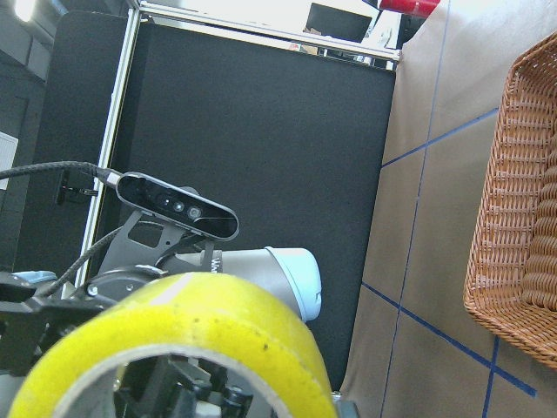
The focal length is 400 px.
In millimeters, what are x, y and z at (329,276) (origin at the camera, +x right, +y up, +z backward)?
(171, -236, -1380)

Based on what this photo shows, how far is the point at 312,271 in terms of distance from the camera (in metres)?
0.425

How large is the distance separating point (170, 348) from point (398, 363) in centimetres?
91.9

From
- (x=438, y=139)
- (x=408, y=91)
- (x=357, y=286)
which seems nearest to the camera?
(x=438, y=139)

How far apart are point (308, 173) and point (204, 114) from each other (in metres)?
0.414

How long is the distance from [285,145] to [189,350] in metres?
1.313

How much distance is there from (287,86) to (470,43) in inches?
26.75

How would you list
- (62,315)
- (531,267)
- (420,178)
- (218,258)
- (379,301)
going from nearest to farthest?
(62,315) < (218,258) < (531,267) < (420,178) < (379,301)

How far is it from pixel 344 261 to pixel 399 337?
1.521 feet

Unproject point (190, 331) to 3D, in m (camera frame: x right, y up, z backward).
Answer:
(-0.023, -0.032, -0.103)

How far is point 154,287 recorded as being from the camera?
12.2cm

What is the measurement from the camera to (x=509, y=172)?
0.526m

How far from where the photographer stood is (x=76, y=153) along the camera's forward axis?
1.346 m

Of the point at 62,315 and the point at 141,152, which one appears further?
the point at 141,152

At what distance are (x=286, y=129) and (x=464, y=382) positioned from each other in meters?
0.976

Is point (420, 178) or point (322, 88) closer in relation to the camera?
point (420, 178)

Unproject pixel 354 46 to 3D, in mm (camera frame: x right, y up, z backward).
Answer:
(252, 542, -1354)

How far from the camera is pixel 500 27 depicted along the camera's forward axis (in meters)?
0.716

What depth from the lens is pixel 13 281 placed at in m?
0.221

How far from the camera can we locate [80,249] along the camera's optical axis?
1.320 metres

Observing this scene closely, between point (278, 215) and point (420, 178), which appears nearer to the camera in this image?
point (420, 178)

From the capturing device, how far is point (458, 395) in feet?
2.097

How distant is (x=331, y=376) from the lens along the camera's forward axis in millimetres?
1368
